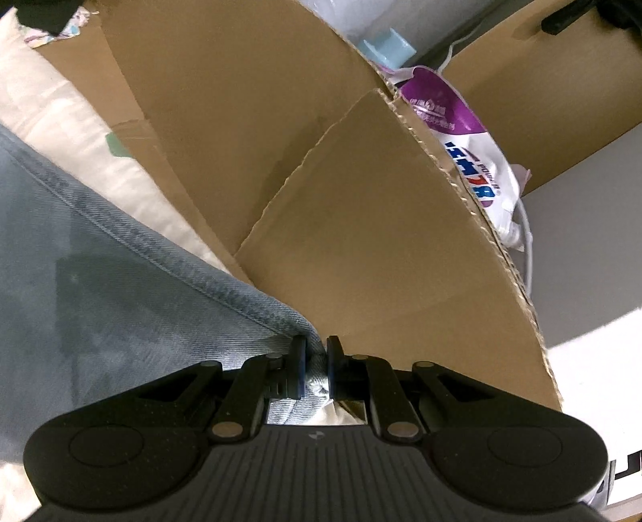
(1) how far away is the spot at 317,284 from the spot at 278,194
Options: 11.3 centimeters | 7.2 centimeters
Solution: 7.2 centimeters
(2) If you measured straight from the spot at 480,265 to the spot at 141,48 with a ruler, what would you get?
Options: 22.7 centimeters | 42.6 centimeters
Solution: 42.6 centimeters
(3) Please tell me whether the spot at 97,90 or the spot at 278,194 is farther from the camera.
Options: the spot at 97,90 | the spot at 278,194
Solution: the spot at 97,90
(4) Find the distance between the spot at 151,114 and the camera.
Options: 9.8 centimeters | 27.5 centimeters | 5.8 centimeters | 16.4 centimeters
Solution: 27.5 centimeters
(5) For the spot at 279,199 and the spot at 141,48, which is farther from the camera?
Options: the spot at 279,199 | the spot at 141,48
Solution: the spot at 141,48
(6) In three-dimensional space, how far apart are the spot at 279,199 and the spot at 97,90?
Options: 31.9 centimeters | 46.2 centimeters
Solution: 31.9 centimeters
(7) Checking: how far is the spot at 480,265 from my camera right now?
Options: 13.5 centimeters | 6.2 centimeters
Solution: 13.5 centimeters
